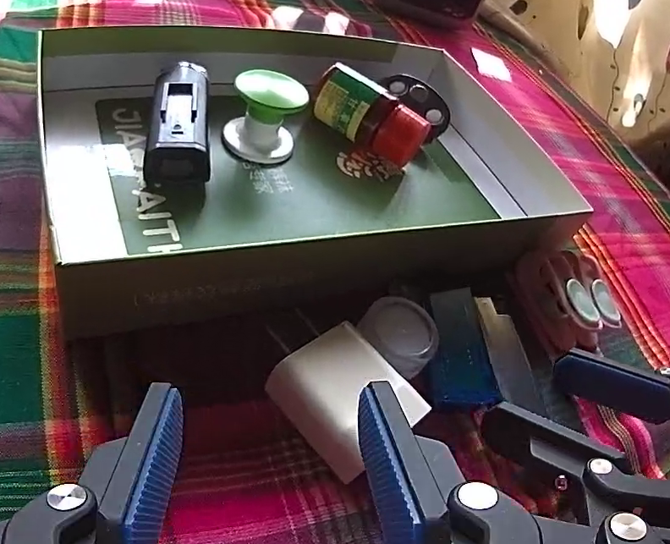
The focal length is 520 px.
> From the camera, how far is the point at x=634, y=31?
Somewhere near 21.9 inches.
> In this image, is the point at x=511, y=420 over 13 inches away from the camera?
No.
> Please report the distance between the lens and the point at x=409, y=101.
I'd say 10.8 inches.
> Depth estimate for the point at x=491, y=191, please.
About 11.2 inches from the camera.
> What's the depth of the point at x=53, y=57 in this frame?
Roughly 8.0 inches.
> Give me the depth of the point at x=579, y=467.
It's about 5.5 inches away.
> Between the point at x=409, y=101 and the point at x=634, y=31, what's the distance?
About 20.1 inches.
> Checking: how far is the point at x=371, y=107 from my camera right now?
Roughly 9.6 inches.
